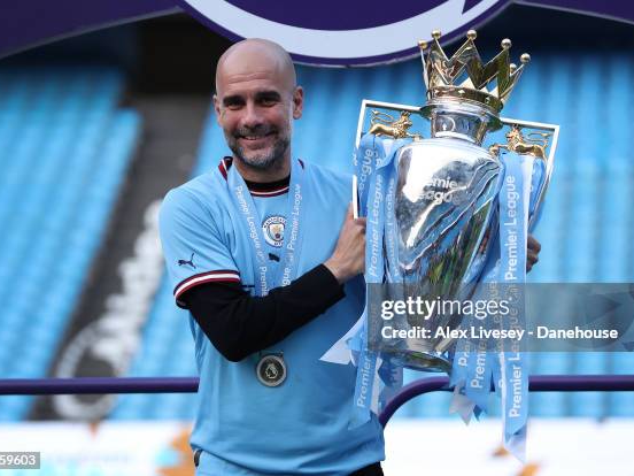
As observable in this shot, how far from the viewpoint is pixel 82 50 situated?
1746cm

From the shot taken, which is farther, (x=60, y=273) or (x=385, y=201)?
(x=60, y=273)

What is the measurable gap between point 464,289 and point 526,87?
12291mm

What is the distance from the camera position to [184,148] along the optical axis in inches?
661

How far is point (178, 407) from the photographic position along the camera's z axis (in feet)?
46.1

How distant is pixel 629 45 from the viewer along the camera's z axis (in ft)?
53.6

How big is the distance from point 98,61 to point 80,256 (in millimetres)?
2085

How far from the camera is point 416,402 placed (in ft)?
45.8

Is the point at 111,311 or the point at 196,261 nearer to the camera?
the point at 196,261

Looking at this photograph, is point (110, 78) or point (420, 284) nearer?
point (420, 284)

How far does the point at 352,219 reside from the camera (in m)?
4.23

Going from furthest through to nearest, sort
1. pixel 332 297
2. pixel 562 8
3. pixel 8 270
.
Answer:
pixel 8 270 → pixel 562 8 → pixel 332 297

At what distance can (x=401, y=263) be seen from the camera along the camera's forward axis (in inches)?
163

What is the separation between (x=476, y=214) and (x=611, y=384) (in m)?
1.30

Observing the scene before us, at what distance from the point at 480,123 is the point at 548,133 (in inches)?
6.6

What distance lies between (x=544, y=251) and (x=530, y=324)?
10716 mm

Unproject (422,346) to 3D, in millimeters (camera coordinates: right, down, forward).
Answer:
(171, 177, 4075)

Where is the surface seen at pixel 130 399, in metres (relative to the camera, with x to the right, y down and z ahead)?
(-1.05, 0.91, 14.14)

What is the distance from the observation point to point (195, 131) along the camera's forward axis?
17.0m

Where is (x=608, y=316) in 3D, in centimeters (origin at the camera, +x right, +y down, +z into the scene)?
(58, 16, 503)

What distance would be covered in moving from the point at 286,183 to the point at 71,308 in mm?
10945

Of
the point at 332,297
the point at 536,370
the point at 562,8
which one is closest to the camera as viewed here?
the point at 332,297

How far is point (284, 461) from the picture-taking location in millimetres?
4140
